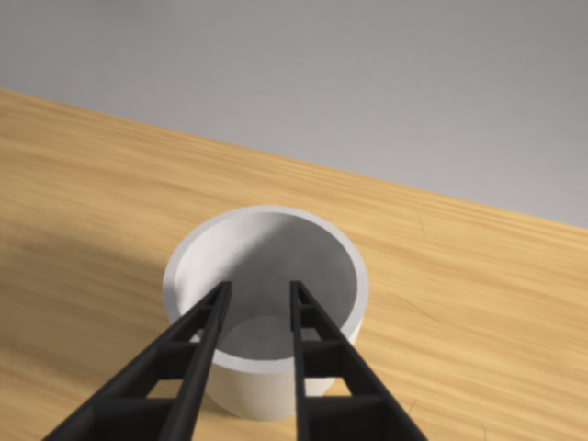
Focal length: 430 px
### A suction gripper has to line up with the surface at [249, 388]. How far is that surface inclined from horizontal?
around 89°

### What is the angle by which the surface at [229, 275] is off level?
around 84°

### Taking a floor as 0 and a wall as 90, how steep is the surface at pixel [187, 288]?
around 88°

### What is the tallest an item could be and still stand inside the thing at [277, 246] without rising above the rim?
around 78 mm

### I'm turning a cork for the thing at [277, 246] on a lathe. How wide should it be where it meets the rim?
around 78 mm

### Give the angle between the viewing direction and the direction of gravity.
around 44°

